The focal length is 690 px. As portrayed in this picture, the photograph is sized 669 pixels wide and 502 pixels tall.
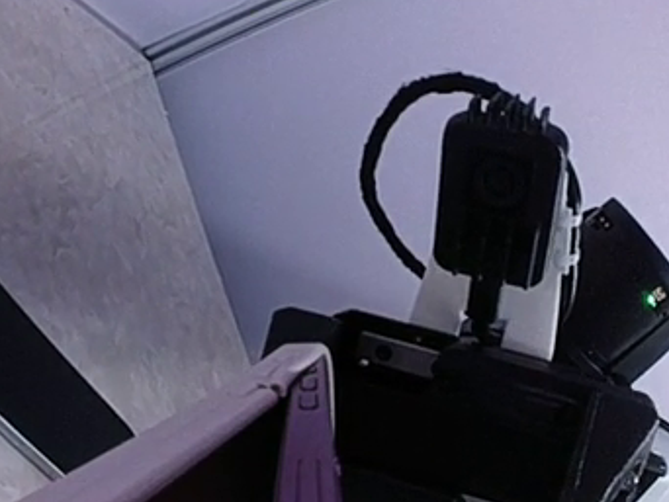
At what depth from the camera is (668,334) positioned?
0.885 ft

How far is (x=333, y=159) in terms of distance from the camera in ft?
2.617

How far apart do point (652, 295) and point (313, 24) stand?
2.112ft

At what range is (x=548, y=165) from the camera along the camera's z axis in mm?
185

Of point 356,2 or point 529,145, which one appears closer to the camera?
point 529,145

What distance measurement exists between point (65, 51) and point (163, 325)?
24.1 cm

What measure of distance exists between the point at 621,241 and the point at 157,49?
0.682 metres

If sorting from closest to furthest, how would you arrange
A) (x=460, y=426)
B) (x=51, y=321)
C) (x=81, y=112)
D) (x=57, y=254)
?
(x=460, y=426)
(x=51, y=321)
(x=57, y=254)
(x=81, y=112)

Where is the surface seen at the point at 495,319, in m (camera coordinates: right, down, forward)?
(0.053, 0.022, 0.221)

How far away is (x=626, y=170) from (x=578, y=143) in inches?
2.55

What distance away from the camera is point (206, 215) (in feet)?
2.679

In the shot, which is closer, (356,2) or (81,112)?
(81,112)

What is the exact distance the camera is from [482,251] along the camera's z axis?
0.200 meters

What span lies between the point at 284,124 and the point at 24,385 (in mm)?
555

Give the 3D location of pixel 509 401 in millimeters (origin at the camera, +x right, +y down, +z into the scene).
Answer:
(55, 46, 207)

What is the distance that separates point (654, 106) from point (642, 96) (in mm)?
18

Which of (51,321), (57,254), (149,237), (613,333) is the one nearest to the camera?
(613,333)

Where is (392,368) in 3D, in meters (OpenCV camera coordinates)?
(0.019, 0.039, 0.227)

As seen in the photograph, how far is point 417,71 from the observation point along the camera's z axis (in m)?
0.792

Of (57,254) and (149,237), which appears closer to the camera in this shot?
(57,254)

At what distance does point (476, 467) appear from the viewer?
0.212m

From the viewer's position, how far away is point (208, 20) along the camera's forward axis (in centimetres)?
80.8

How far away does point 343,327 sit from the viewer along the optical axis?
23.5 cm
